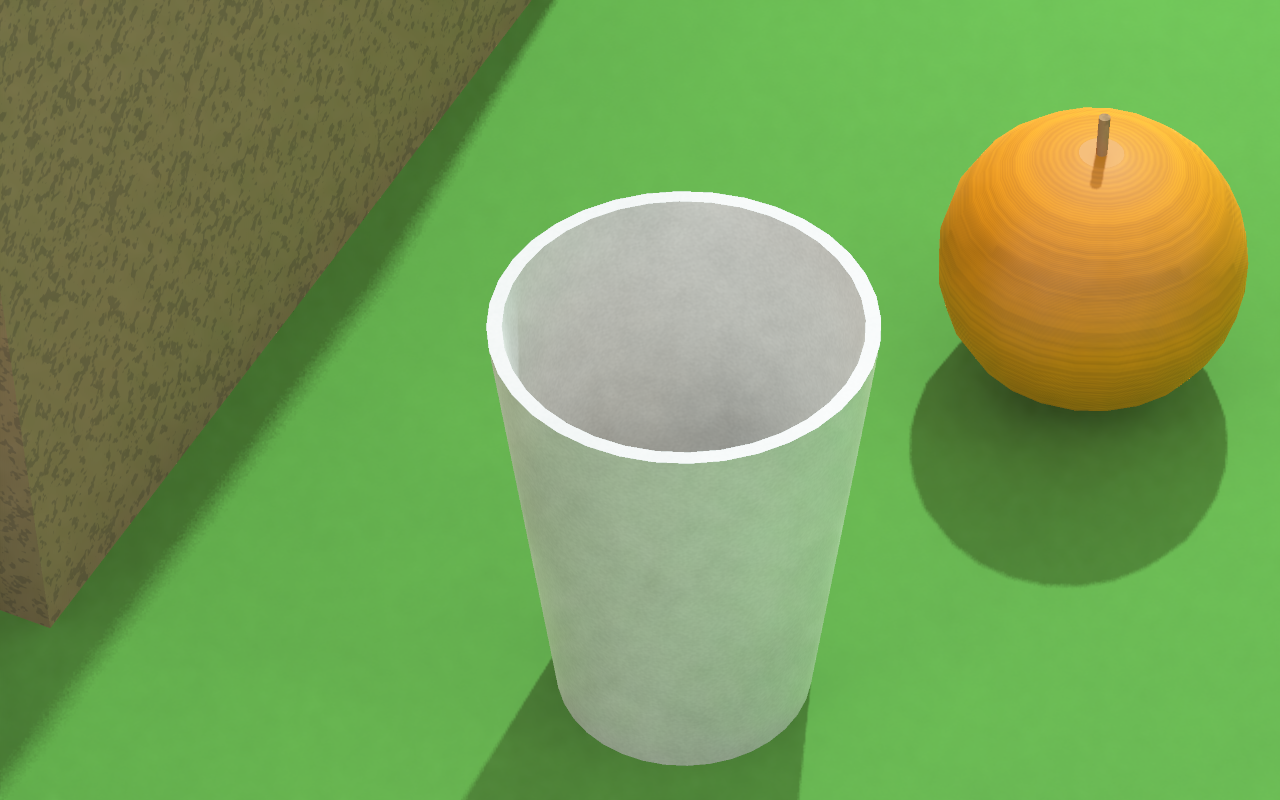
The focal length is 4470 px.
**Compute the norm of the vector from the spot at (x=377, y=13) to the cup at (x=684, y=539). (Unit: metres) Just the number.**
0.202

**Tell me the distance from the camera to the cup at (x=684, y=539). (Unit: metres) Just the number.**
0.863

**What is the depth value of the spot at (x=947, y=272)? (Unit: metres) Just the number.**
0.977

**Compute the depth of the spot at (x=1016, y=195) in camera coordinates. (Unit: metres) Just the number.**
0.962

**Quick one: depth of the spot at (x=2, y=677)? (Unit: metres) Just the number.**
0.943

